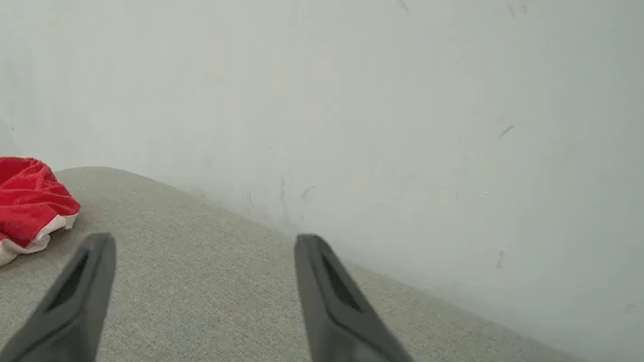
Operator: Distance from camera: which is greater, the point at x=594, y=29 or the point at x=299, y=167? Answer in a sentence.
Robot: Of the two, the point at x=594, y=29 and the point at x=299, y=167, the farther is the point at x=299, y=167.
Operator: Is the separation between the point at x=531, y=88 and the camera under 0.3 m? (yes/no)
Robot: No.
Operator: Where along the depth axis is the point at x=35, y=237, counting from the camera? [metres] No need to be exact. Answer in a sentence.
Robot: Relative to the camera, the point at x=35, y=237 sits at a depth of 0.36 m.
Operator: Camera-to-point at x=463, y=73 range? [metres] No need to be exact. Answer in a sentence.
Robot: The range from the camera to the point at x=463, y=73 is 0.49 m.
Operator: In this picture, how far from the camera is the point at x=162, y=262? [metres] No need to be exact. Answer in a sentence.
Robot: The camera depth at the point at x=162, y=262 is 0.39 m.
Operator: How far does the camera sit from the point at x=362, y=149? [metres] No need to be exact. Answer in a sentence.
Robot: The distance between the lens and the point at x=362, y=149 is 0.57 m.
